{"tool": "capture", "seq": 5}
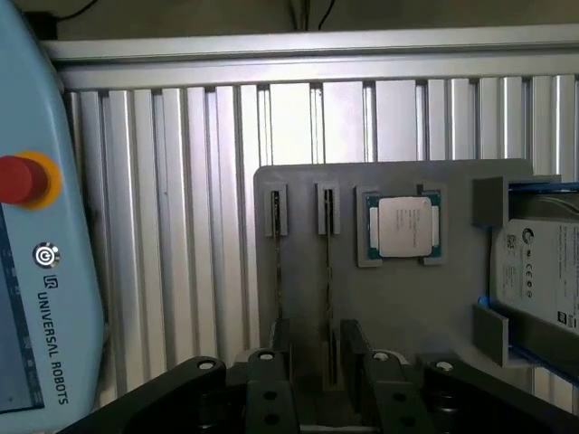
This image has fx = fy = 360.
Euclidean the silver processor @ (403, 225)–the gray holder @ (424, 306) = 67 millimeters
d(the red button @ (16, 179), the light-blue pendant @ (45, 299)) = 82 millimeters
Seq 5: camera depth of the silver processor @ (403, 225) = 250 millimeters
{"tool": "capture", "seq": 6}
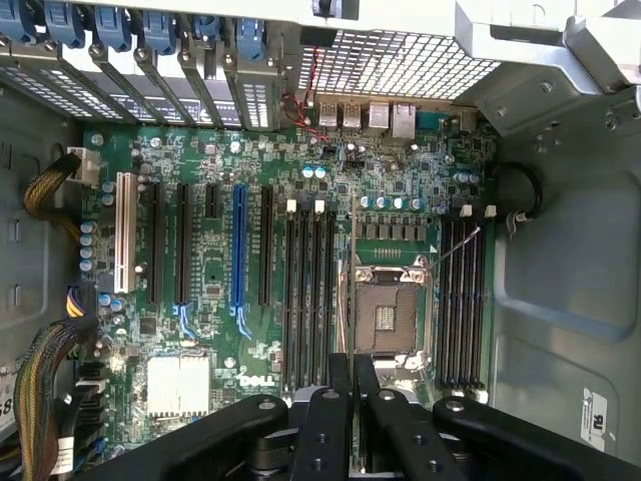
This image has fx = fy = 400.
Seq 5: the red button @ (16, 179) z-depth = 209 millimeters
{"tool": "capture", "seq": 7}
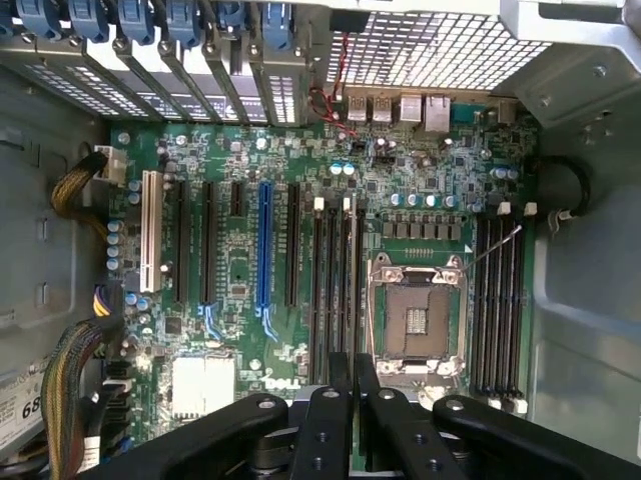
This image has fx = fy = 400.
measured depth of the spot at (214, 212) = 290 millimeters
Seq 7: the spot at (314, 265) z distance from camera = 294 millimeters
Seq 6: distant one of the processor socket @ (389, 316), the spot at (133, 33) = The processor socket @ (389, 316)
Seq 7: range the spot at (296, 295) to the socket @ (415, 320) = 93 millimeters
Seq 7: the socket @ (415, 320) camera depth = 300 millimeters
